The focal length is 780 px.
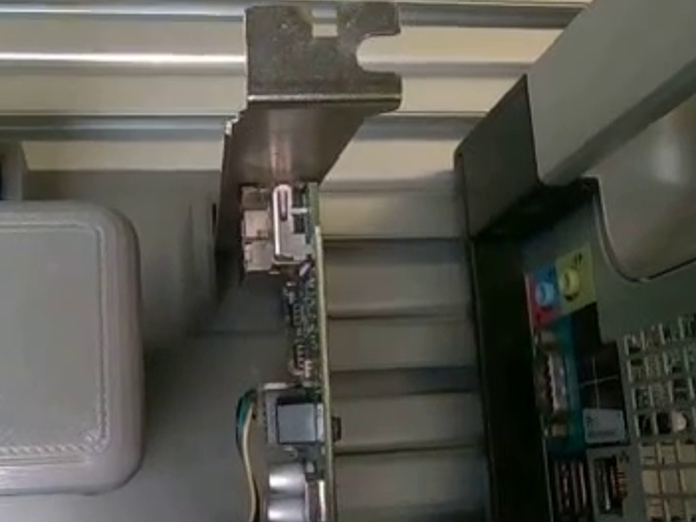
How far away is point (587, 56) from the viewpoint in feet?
0.59

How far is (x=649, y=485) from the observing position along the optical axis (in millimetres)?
176

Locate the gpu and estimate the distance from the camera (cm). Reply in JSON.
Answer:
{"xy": [302, 393], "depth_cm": 13.0}

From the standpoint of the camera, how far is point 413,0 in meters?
0.27

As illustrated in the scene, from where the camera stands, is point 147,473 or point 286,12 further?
point 147,473

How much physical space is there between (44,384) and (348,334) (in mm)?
165

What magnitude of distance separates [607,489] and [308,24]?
140 mm

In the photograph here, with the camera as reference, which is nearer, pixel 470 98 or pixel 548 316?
pixel 548 316

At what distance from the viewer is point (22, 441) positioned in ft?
0.21

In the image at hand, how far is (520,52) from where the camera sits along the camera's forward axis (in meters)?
0.27

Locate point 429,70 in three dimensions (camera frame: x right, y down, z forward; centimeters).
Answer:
(2.5, -6.0, 26.2)

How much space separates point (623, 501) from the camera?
184 mm

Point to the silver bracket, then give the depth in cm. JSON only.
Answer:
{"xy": [310, 90], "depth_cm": 9.7}

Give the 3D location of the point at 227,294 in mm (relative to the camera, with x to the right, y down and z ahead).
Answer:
(-34, 9, 217)

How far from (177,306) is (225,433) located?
0.04 metres

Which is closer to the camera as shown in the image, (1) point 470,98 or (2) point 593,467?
(2) point 593,467

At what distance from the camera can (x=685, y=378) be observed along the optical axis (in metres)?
0.17

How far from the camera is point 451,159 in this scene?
25.2 cm

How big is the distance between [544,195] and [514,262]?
3.3 centimetres
